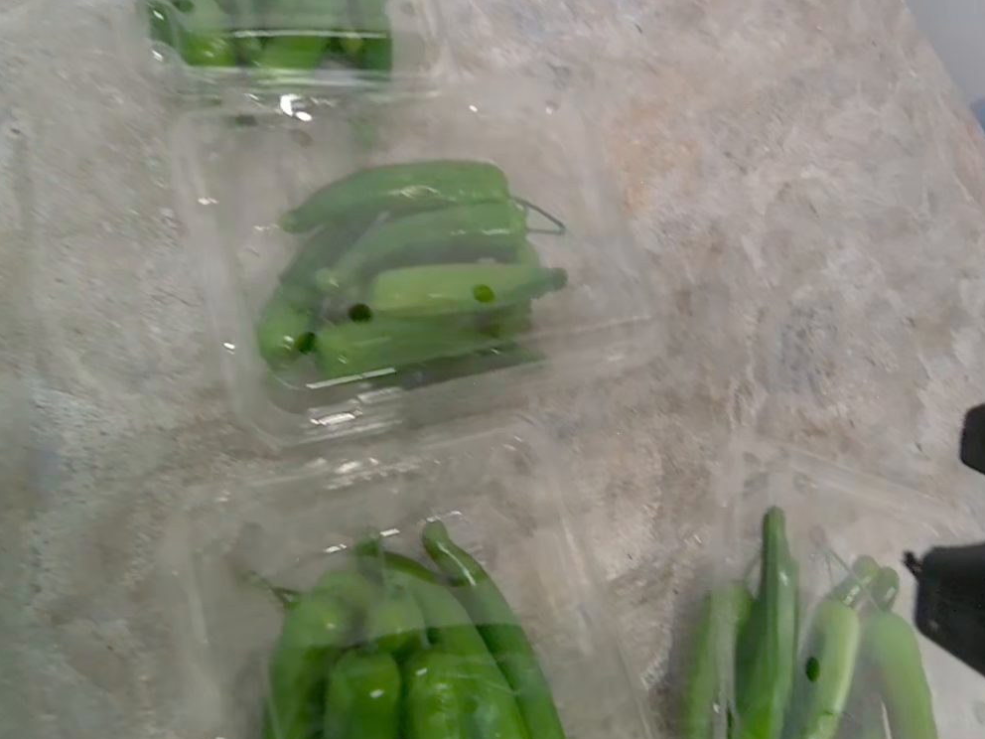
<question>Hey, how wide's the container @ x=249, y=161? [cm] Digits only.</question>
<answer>20.9</answer>
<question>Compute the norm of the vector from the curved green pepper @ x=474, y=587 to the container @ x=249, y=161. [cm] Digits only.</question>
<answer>20.9</answer>
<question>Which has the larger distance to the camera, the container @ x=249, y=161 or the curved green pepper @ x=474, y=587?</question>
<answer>container</answer>
